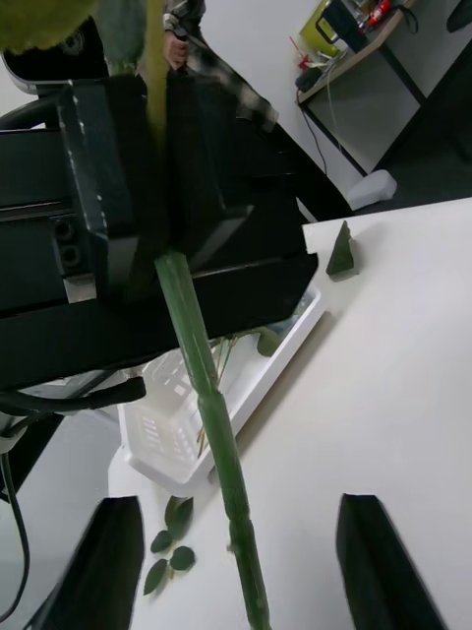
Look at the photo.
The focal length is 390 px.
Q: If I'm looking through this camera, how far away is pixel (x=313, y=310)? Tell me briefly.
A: Depth: 539 millimetres.
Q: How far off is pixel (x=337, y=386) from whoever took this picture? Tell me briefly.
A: 462 millimetres.
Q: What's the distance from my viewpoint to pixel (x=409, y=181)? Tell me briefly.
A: Close to 2122 millimetres.
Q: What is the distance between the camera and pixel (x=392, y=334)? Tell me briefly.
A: About 442 millimetres.
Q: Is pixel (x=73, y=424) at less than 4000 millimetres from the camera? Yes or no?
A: Yes
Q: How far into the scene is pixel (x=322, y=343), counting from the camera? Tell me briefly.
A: That's 542 millimetres.
